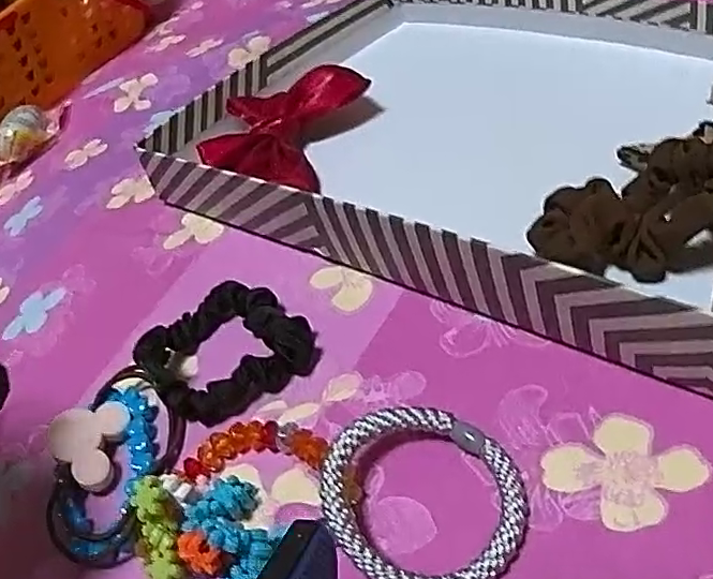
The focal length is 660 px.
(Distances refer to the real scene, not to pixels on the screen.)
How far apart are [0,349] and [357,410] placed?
0.727 feet

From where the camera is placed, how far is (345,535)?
16.8cm

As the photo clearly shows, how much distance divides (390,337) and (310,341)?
0.03m

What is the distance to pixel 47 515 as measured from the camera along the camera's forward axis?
0.21m

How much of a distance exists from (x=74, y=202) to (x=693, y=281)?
374 millimetres

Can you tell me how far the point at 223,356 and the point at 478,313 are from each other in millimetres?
100

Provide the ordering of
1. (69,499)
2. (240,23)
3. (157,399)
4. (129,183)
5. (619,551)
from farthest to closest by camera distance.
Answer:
1. (240,23)
2. (129,183)
3. (157,399)
4. (69,499)
5. (619,551)

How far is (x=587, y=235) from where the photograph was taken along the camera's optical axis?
210 mm

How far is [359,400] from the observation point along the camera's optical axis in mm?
217

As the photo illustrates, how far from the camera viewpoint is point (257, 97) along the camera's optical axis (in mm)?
388

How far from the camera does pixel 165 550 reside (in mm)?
181

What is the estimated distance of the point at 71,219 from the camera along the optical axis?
1.299 feet

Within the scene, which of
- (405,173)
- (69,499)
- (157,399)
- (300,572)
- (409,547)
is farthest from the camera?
(405,173)

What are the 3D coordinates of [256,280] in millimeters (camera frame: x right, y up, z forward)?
(-43, 4, 283)

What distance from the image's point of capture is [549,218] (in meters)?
0.23

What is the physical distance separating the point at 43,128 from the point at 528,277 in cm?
47.3

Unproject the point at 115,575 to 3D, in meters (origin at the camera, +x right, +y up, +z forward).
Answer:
(-0.085, -0.090, 0.196)

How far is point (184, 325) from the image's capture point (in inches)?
10.32

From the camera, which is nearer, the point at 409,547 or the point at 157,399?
the point at 409,547

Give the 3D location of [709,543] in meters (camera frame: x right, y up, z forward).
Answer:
(0.089, -0.065, 0.144)

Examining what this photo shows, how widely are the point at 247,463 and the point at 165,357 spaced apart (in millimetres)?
59

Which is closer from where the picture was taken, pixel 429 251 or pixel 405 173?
pixel 429 251

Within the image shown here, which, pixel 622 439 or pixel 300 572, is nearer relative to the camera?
pixel 300 572
